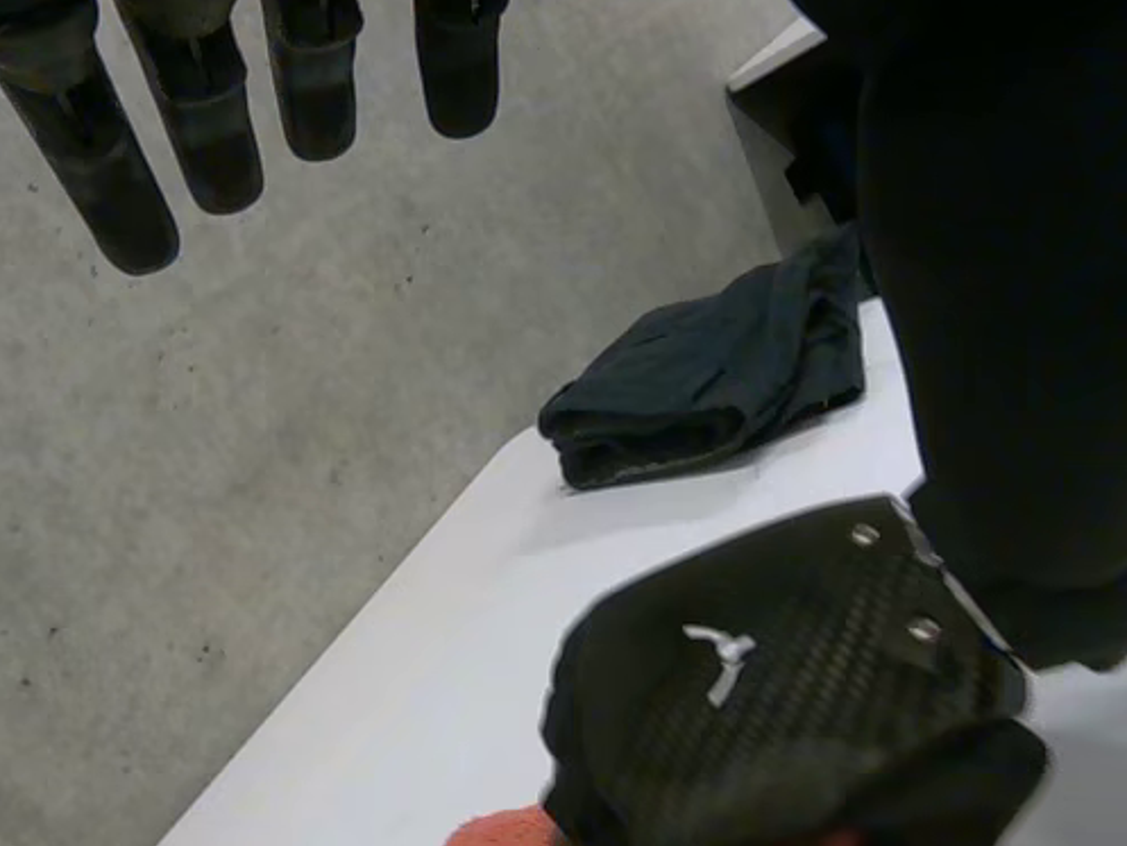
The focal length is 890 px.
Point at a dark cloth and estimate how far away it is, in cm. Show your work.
Position in the image: (722, 373)
Edge pixels: (554, 444), (855, 312)
Size in pixels = √((855 - 554)² + (444 - 312)²) = 329 px
Real size ≈ 24.4 cm
Distance = focal length × real size / size in pixels = 890 × 24.4 / 329 = 66.0 cm
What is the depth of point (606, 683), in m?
0.23
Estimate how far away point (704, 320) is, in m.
0.69
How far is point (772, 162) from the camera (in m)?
1.74
